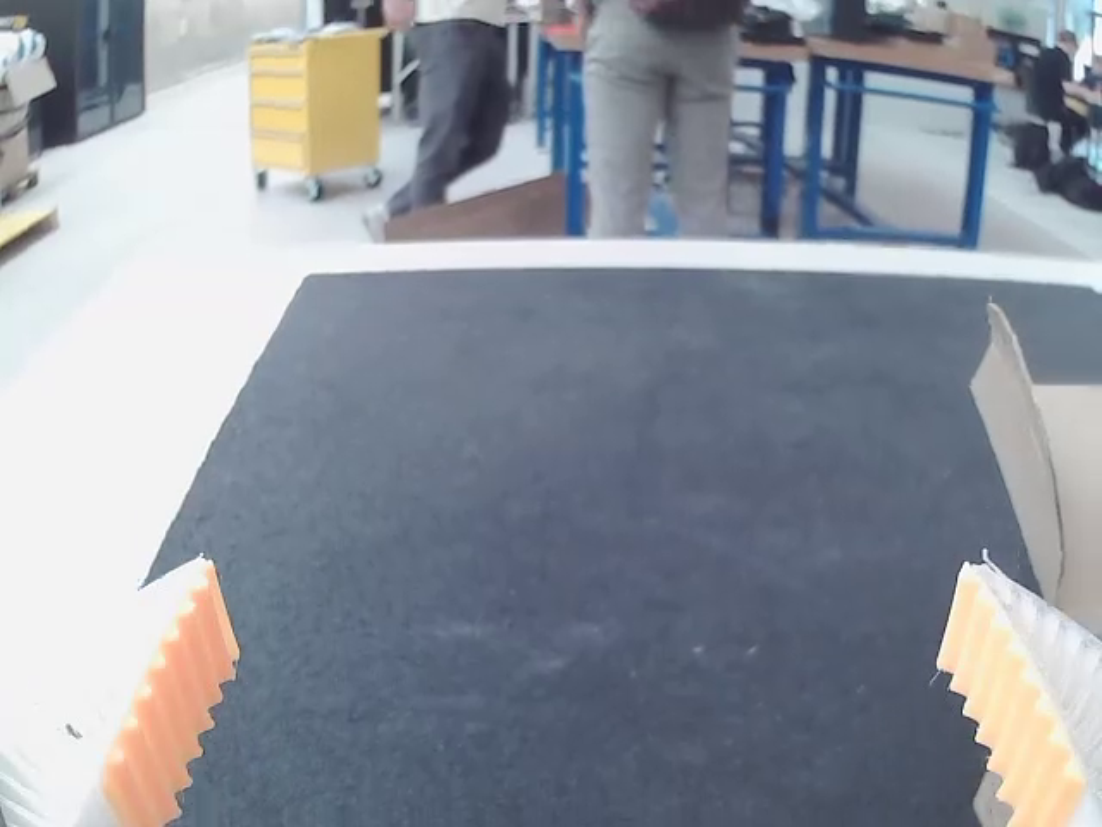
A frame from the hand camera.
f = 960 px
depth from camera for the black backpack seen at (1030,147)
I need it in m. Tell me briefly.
Around 5.551 metres.

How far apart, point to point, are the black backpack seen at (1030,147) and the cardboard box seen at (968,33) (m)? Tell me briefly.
About 2.531 metres.

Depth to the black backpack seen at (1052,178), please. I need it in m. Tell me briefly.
I'd say 5.319 metres.

